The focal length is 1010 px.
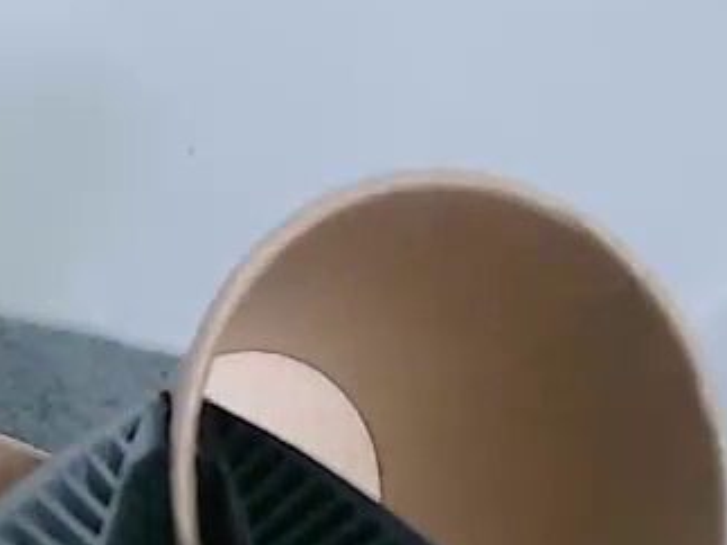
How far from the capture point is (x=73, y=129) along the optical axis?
0.425 meters

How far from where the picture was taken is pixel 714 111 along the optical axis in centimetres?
51.6

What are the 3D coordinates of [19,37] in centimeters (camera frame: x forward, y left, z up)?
(38.4, 13.2, 9.0)

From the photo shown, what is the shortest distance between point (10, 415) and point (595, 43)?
12.35 inches

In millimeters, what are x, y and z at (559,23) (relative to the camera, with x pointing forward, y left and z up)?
(444, -82, 105)

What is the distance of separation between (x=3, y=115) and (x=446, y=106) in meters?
0.195

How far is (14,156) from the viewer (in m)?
0.429

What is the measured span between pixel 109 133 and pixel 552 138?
0.696ft

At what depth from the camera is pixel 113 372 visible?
20.79 inches

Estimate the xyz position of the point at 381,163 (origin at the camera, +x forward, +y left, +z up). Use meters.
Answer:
(0.486, -0.008, 0.052)

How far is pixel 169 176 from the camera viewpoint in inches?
18.05

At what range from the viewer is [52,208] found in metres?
0.456

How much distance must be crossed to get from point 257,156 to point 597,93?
16.1 cm

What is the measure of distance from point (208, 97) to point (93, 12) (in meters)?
0.064

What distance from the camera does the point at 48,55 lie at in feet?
1.294

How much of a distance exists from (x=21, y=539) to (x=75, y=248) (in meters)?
0.398

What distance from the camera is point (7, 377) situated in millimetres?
478

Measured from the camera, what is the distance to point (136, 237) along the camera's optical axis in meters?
0.483
